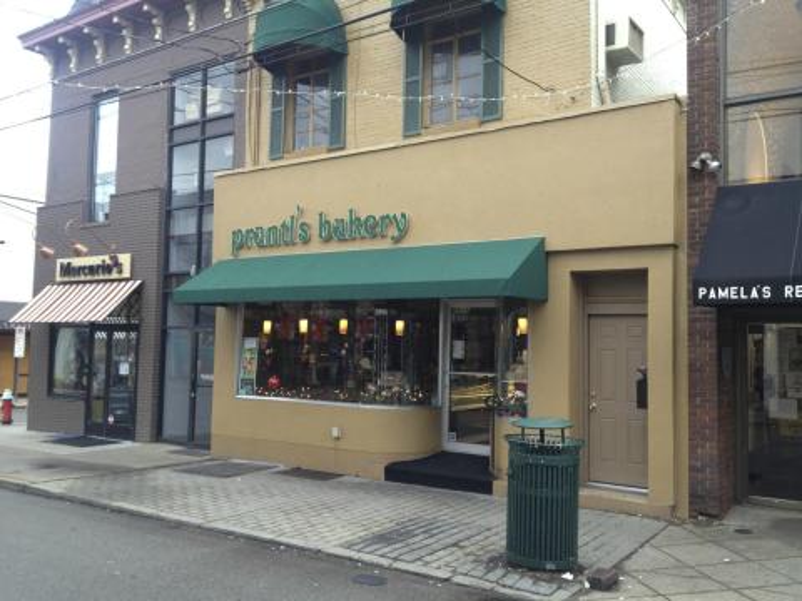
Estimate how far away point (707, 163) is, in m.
9.195
